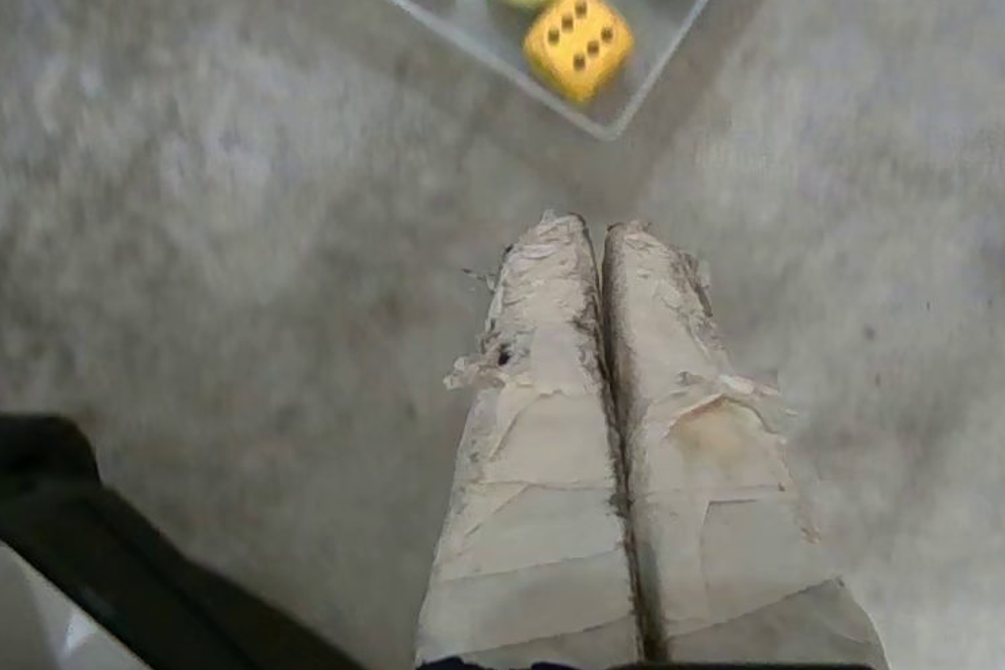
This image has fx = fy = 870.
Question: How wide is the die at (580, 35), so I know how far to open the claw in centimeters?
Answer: 5.7 centimeters.

